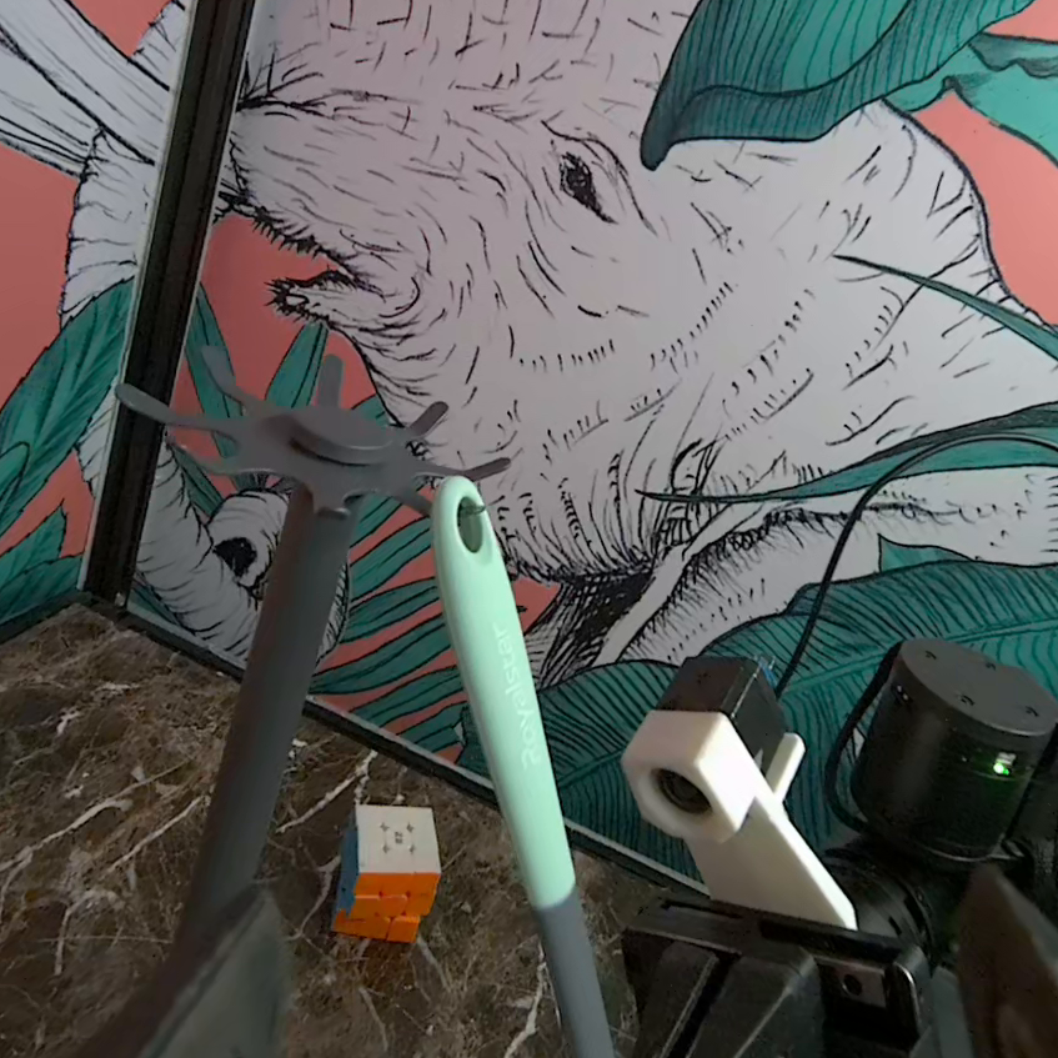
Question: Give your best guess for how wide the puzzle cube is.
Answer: 2.5in

